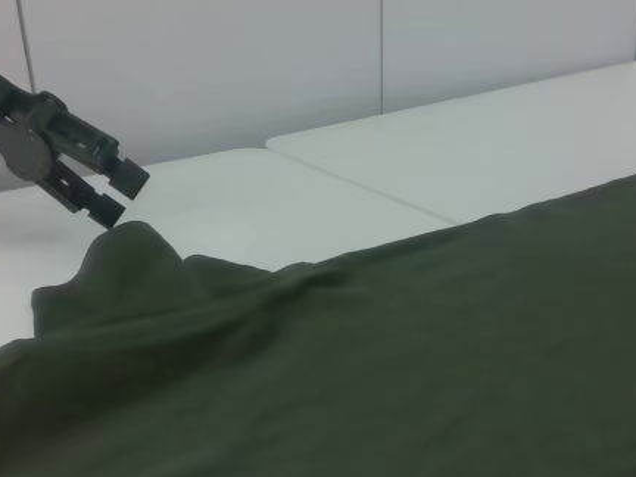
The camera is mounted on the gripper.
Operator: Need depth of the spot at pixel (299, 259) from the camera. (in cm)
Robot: Approximately 62.1 cm.
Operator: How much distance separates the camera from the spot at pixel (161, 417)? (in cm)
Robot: The spot at pixel (161, 417) sits about 42.5 cm away.
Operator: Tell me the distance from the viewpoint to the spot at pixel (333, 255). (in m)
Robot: About 0.627 m from the camera.
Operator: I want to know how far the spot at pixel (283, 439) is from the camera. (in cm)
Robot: Looks like 40.6 cm.
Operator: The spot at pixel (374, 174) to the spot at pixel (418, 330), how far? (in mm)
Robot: It's about 322 mm.
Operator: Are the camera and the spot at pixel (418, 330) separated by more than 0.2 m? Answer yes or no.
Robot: Yes.
